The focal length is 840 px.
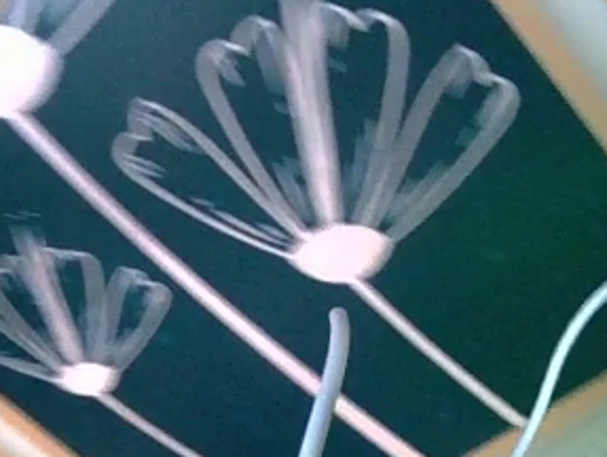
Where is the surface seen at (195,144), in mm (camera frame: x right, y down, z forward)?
(-47, -35, 366)

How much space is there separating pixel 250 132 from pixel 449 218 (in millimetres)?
95

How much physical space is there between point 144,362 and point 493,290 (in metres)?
0.174

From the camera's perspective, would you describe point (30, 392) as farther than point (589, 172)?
Yes

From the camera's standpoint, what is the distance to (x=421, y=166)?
1.198 feet

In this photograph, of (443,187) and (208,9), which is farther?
(443,187)

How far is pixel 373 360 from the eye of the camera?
0.409 meters

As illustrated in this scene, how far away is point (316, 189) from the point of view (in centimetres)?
37.2

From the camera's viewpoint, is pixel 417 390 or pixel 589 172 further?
pixel 417 390

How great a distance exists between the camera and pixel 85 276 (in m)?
0.396

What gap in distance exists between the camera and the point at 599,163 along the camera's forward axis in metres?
0.361

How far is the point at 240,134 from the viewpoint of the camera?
36.2 centimetres

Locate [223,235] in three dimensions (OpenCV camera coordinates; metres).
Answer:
(-0.037, 0.004, 0.384)

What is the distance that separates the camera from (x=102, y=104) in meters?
0.360

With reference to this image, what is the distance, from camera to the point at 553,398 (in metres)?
0.413

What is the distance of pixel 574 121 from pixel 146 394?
0.792 ft

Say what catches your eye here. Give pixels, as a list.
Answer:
- white cable (316, 451)

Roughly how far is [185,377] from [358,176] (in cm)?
13.8
